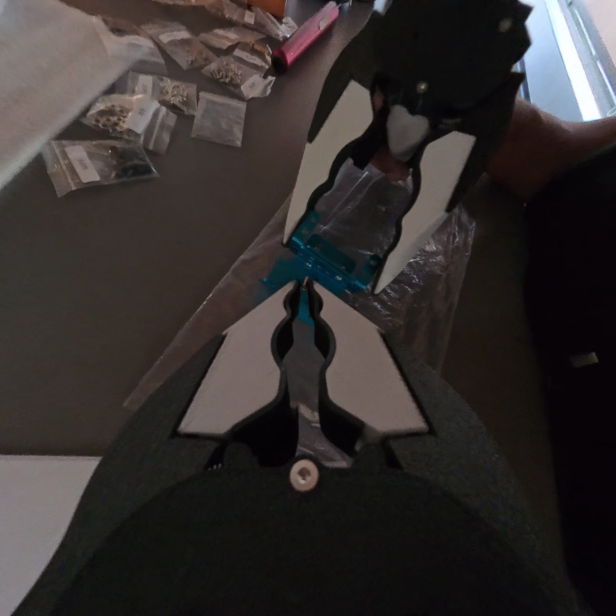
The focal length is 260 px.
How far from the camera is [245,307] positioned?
0.575 feet

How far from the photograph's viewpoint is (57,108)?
182 mm

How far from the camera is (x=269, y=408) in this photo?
2.69 inches

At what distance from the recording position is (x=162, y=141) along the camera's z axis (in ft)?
0.659

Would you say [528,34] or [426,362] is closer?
[528,34]

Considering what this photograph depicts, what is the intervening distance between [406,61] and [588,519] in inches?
12.14

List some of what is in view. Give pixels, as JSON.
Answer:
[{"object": "small screw", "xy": [304, 281]}]

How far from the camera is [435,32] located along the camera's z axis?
133 mm

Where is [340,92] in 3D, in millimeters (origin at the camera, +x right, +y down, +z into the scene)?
(19, -125, 150)

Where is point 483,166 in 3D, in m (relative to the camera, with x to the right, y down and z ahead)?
(0.097, -0.079, 0.143)

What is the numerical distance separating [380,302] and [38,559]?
0.228 meters

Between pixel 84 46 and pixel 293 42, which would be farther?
pixel 293 42

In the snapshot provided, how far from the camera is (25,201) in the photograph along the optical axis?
6.23 inches

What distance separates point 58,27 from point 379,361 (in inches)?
13.83

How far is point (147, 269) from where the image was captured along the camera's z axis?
0.542 ft

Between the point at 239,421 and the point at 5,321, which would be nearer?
the point at 239,421

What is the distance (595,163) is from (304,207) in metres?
0.297

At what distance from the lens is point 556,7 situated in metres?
2.466
